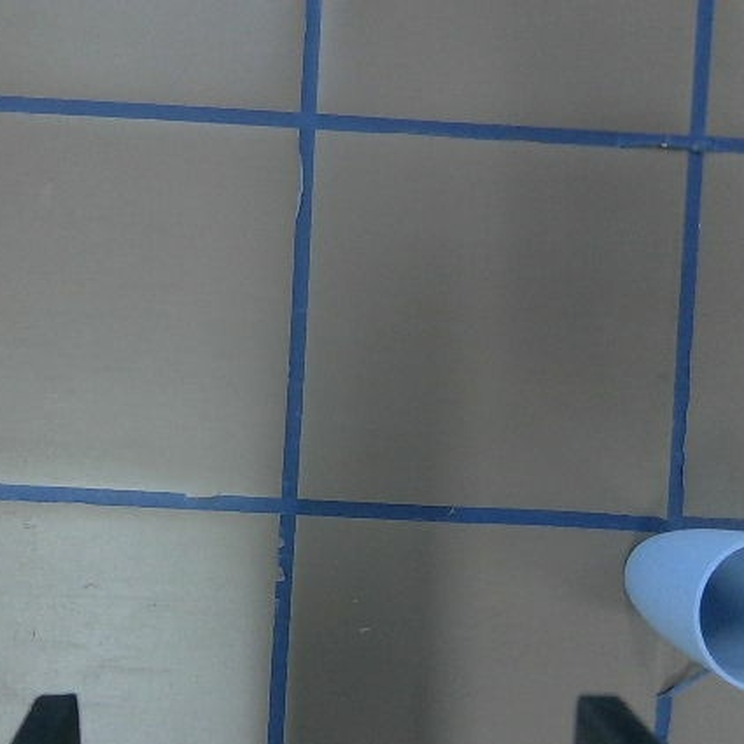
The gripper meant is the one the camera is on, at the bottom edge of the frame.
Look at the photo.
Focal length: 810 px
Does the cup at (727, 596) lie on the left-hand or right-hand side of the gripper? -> right
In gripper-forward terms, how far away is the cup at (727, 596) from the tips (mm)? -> 325
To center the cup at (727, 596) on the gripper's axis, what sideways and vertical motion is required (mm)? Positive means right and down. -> [269, 84]
